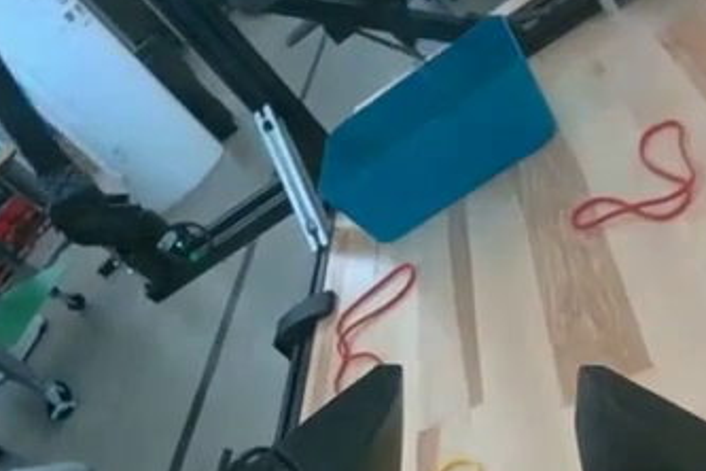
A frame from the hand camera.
(1) How wide must the gripper open to fit around the teal-blue bin?
Solution: 17.5 centimeters.
